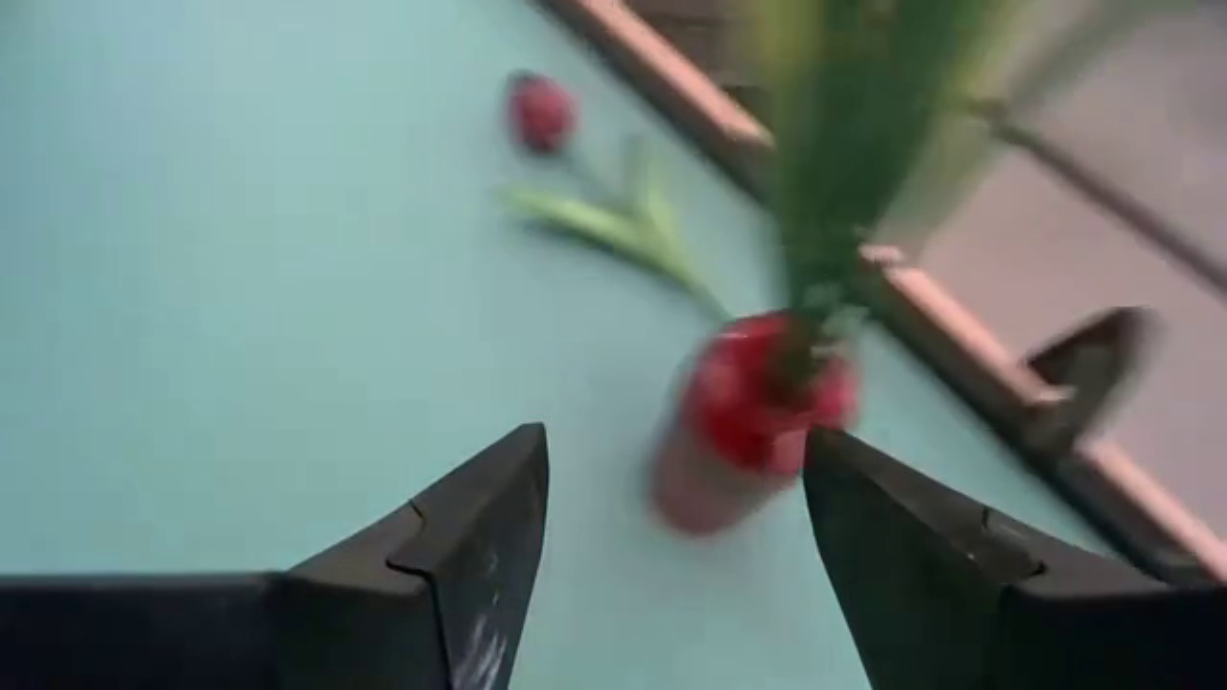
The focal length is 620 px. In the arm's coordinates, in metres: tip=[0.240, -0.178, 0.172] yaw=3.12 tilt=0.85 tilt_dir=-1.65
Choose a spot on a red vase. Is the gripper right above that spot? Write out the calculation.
Red vase: pixel (731, 457)
Where the gripper would land: (620, 582)
Gap right in the image ≈ 0.026 m
Gap up in the image ≈ 0.021 m
Image right, in the arm's axes = (cos(yaw), sin(yaw)) = (cos(3.12), sin(3.12)) = (-1.000, 0.022)
Image up, in the arm's axes = (-sin(yaw), cos(yaw)) = (-0.022, -1.000)
Move = gap right × image right + gap up × image up = 0.026 × (-1.000, 0.022) + 0.021 × (-0.022, -1.000) = (-0.026, -0.020) m
Goal = tip + move = (0.240, -0.178) + (-0.026, -0.020) = (0.214, -0.198) m
Distance to move = √((-0.026)² + (-0.020)²) = 0.033 m
Lined up (within 0.02 m)? 0.033 ≥ 0.02, so no
